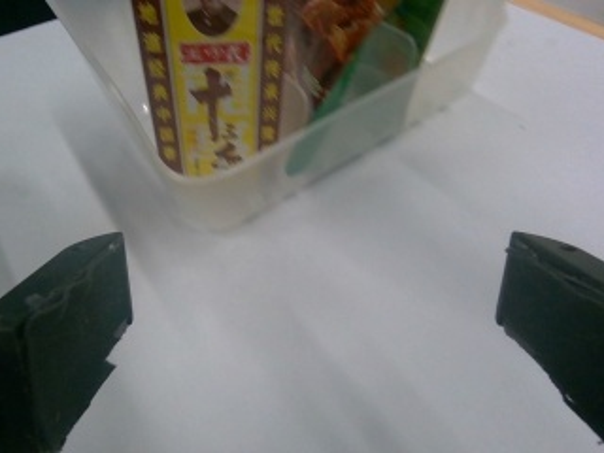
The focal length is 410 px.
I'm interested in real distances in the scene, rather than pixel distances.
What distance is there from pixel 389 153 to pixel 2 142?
260mm

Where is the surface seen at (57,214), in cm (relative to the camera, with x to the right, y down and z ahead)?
(-14.2, -0.7, 22.9)

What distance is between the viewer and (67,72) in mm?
320

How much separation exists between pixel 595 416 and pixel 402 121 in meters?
0.204

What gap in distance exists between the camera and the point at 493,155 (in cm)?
25.0

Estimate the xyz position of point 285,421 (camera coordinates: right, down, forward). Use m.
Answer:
(-0.007, 0.078, 0.163)

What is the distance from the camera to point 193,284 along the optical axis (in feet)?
0.659

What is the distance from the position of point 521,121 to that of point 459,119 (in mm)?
38

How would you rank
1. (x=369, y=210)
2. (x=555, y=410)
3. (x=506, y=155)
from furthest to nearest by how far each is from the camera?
(x=506, y=155), (x=369, y=210), (x=555, y=410)

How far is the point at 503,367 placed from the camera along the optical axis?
17.6 centimetres

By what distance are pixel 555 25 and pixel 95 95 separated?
0.365 metres

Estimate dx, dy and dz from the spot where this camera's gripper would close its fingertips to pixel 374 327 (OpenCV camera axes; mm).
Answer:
(30, 39, 74)

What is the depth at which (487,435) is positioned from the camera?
0.526 feet

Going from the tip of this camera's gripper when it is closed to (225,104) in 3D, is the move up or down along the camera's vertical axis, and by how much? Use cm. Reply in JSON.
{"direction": "up", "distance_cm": 6.0}

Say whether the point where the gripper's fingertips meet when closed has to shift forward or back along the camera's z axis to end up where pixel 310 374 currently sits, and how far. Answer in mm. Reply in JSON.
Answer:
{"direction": "forward", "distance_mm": 62}

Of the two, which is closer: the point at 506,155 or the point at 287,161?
the point at 287,161

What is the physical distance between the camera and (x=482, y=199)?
0.230m

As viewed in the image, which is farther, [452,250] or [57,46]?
[57,46]

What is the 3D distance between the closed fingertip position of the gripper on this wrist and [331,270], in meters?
0.094

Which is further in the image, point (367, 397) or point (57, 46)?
point (57, 46)

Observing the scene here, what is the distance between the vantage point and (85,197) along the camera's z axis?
0.775 feet

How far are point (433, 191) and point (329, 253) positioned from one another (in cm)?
7.2

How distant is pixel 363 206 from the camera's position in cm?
22.8

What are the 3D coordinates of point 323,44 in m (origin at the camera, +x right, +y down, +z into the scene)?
(0.010, -0.083, 0.186)

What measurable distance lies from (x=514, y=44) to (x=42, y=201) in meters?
0.352

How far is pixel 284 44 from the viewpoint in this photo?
0.168 m

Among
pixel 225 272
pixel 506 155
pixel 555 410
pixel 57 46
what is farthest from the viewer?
pixel 57 46
